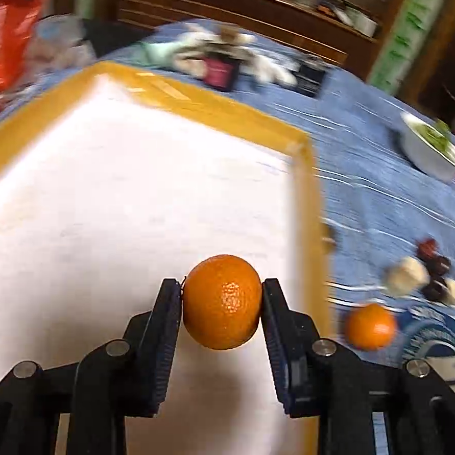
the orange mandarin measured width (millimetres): 29
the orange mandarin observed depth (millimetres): 107
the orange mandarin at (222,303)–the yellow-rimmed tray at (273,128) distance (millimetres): 231
